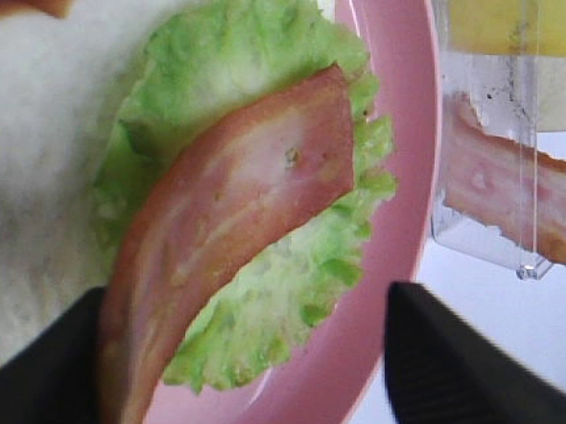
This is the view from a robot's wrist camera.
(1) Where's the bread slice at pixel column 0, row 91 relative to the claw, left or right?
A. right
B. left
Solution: B
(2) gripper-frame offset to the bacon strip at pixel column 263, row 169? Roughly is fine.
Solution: Right by 0 cm, up by 1 cm, forward by 6 cm
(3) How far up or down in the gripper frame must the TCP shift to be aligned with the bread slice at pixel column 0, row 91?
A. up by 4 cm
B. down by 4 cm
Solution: A
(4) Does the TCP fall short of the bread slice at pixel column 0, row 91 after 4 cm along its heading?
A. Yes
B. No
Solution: B
